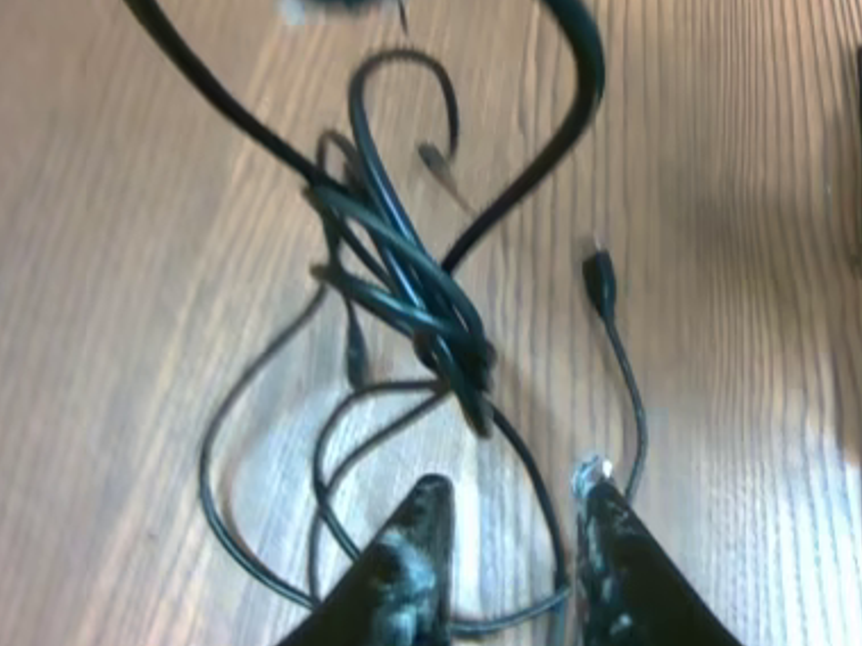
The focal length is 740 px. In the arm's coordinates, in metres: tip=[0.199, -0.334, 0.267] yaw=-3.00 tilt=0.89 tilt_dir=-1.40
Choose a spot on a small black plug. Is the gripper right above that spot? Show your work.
Small black plug: at (601, 290)
Spot straight below the gripper: (539, 570)
Error right in the picture ≈ 0.033 m
Error up in the picture ≈ 0.137 m
Picture right, in the arm's axes = (cos(yaw), sin(yaw)) = (cos(-3.00), sin(-3.00)) = (-0.990, -0.141)
Picture up, in the arm's axes = (-sin(yaw), cos(yaw)) = (0.141, -0.990)
Move = error right × picture right + error up × picture up = 0.033 × (-0.990, -0.141) + 0.137 × (0.141, -0.990) = (-0.013, -0.140) m
Goal = tip + move = (0.199, -0.334) + (-0.013, -0.140) = (0.186, -0.474) m
Distance to move = √((-0.013)² + (-0.140)²) = 0.141 m
Lined up (within 0.02 m)? 0.141 ≥ 0.02, so no
